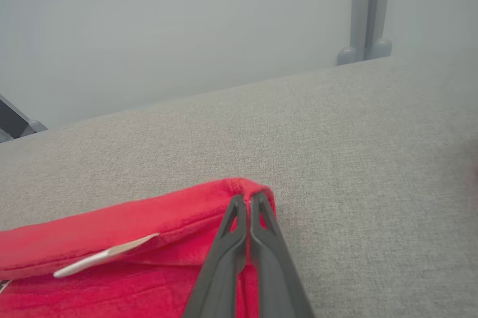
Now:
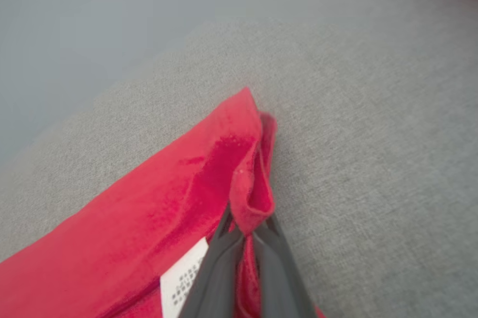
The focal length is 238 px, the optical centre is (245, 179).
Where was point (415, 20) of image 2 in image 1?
[432, 199]
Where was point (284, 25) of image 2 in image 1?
[328, 139]
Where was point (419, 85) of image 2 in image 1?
[408, 264]
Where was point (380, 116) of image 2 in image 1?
[367, 276]
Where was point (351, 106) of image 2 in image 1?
[349, 253]
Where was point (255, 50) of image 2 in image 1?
[297, 150]
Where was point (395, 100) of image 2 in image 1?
[384, 267]
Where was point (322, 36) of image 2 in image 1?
[354, 171]
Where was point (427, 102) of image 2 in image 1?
[407, 284]
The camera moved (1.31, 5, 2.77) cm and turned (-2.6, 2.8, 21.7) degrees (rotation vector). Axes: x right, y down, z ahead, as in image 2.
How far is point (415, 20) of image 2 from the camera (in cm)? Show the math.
Same point in image 1: (432, 199)
Lens distortion: too large to triangulate
Depth by eye ≈ 12.6 cm
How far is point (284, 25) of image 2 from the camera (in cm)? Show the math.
Same point in image 1: (328, 139)
Lens distortion: small
Without the rotation = (328, 139) rotated by (2.6, -2.8, -21.7) degrees = (294, 103)
Parallax in y = 103 − 25 = 78 px
Pixels from centre = 103 − 179 = -76 px
Depth = (focal length × move down − pixels from centre × move ahead) / parallax = (238 × 5 − (-76) × 2.77) / 78 = (1190 − (-210.52)) / 78 = 1400.52 / 78 = 18.0 cm
